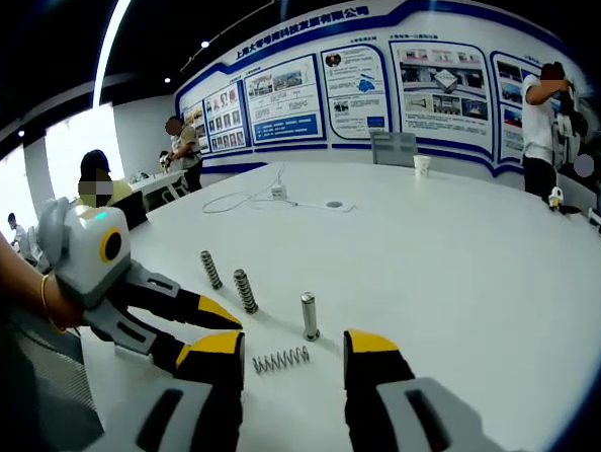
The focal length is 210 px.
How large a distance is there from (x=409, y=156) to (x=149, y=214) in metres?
1.894

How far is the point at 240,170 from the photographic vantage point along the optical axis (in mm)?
3375

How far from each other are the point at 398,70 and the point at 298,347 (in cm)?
225.3

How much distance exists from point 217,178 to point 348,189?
378.7 cm

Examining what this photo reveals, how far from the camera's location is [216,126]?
3.227 m

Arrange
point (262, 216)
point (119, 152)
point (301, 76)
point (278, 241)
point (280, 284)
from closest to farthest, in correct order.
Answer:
point (280, 284)
point (278, 241)
point (262, 216)
point (301, 76)
point (119, 152)

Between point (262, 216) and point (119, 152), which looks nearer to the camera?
point (262, 216)

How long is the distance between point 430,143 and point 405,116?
35.3 cm

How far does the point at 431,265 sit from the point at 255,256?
280 mm

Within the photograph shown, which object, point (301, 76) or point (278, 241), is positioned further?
point (301, 76)

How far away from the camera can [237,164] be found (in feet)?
11.017

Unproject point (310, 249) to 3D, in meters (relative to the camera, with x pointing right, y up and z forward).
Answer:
(0.016, -0.039, 0.351)

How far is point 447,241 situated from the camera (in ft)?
1.031

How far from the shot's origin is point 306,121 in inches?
90.97

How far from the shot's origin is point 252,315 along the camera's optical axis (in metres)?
0.229

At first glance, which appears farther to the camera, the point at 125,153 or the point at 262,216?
the point at 125,153

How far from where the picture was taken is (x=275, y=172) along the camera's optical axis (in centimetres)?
100.7

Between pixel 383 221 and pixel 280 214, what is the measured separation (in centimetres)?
23.8

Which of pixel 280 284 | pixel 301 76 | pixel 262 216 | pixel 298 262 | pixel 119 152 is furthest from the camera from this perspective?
pixel 119 152

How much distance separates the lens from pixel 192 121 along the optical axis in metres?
3.563

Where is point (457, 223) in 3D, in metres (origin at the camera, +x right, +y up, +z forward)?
(0.338, 0.008, 0.367)

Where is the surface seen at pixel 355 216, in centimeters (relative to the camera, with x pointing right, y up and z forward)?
(11.9, 2.1, 45.0)

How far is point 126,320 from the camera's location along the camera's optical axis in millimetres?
110
